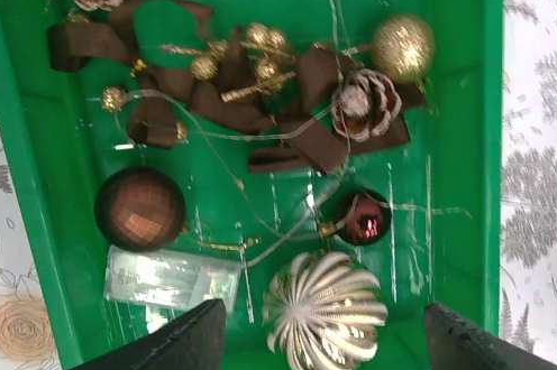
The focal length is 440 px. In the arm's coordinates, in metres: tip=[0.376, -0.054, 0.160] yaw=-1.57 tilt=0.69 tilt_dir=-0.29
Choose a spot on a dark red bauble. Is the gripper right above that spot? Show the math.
Dark red bauble: pixel (140, 207)
Spot straight below the gripper: (273, 233)
Offset right in the picture ~ -0.074 m
Offset up in the picture ~ 0.023 m
Picture right, in the arm's axes = (cos(yaw), sin(yaw)) = (cos(-1.57), sin(-1.57)) = (0.001, -1.000)
Picture up, in the arm's axes = (-sin(yaw), cos(yaw)) = (1.000, 0.001)
Move = offset right * picture right + offset up * picture up = -0.074 * (0.001, -1.000) + 0.023 * (1.000, 0.001) = (0.023, 0.074) m
Goal = tip + move = (0.376, -0.054) + (0.023, 0.074) = (0.399, 0.020) m
Distance to move = sqrt(0.023**2 + 0.074**2) = 0.077 m
Lined up (within 0.02 m)? 0.077 >= 0.02, so no
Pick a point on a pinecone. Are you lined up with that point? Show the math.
Pinecone: pixel (367, 103)
Spot straight below the gripper: (273, 233)
Offset right in the picture ~ 0.049 m
Offset up in the picture ~ 0.080 m
Picture right, in the arm's axes = (cos(yaw), sin(yaw)) = (cos(-1.57), sin(-1.57)) = (0.001, -1.000)
Picture up, in the arm's axes = (-sin(yaw), cos(yaw)) = (1.000, 0.001)
Move = offset right * picture right + offset up * picture up = 0.049 * (0.001, -1.000) + 0.080 * (1.000, 0.001) = (0.080, -0.049) m
Goal = tip + move = (0.376, -0.054) + (0.080, -0.049) = (0.456, -0.103) m
Distance to move = sqrt(0.080**2 + (-0.049)**2) = 0.094 m
Lined up (within 0.02 m)? 0.094 >= 0.02, so no
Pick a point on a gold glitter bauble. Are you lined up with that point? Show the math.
Gold glitter bauble: pixel (402, 44)
Spot straight below the gripper: (273, 233)
Offset right in the picture ~ 0.068 m
Offset up in the picture ~ 0.112 m
Picture right, in the arm's axes = (cos(yaw), sin(yaw)) = (cos(-1.57), sin(-1.57)) = (0.001, -1.000)
Picture up, in the arm's axes = (-sin(yaw), cos(yaw)) = (1.000, 0.001)
Move = offset right * picture right + offset up * picture up = 0.068 * (0.001, -1.000) + 0.112 * (1.000, 0.001) = (0.112, -0.068) m
Goal = tip + move = (0.376, -0.054) + (0.112, -0.068) = (0.488, -0.122) m
Distance to move = sqrt(0.112**2 + (-0.068)**2) = 0.131 m
Lined up (within 0.02 m)? 0.131 >= 0.02, so no
